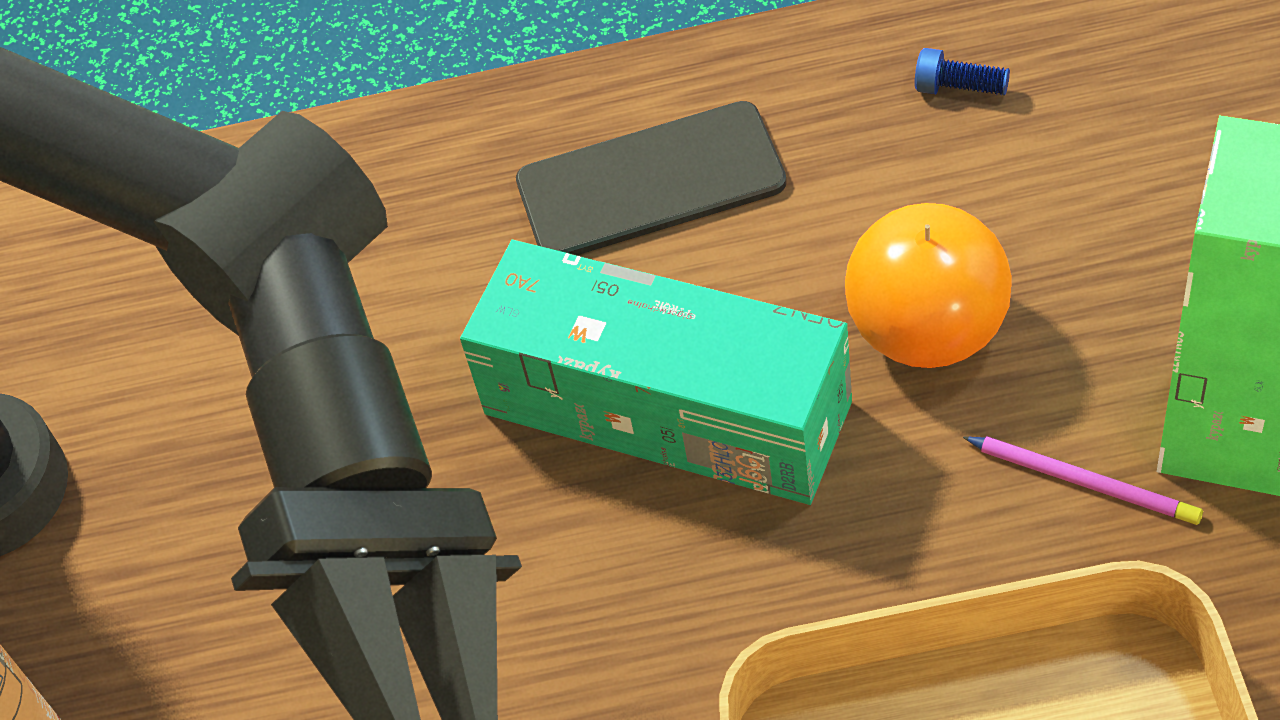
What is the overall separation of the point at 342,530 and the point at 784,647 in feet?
0.853

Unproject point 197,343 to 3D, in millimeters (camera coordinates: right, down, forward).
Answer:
(-241, -9, 1145)

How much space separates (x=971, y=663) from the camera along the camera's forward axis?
98.0 centimetres

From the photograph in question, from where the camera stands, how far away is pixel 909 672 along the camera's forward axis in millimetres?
981

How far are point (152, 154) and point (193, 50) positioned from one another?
1.660m

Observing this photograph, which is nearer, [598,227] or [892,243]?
[892,243]

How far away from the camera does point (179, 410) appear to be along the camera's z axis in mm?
1121

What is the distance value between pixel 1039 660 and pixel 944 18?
1.355ft

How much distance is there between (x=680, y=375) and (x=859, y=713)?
180 mm

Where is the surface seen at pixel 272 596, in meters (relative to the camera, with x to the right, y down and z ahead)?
(-0.183, 0.118, 1.049)

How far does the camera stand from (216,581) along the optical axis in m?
1.058

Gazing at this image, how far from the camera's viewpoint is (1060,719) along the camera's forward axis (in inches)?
37.76

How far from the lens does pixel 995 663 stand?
979 millimetres

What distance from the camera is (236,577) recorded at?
760 millimetres

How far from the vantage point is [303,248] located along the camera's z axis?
838mm

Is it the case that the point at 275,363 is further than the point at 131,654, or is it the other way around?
the point at 131,654
